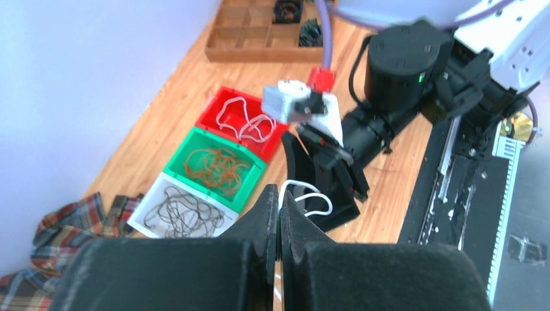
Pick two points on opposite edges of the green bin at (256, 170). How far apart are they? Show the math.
Physical size ≈ 18.6 cm
Opposite edges: (179, 146), (254, 187)
Size in pixels = √((254 − 179)² + (187 − 146)²) = 85 px
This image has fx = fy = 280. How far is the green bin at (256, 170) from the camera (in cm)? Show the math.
Depth = focal length × physical size / size in pixels = 280 × 18.6 / 85 = 61.3 cm
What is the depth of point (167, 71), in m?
0.80
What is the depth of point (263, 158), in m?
0.60
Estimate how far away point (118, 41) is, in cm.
63.9
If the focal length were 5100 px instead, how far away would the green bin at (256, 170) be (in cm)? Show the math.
Depth = focal length × physical size / size in pixels = 5100 × 18.6 / 85 = 1116.0 cm
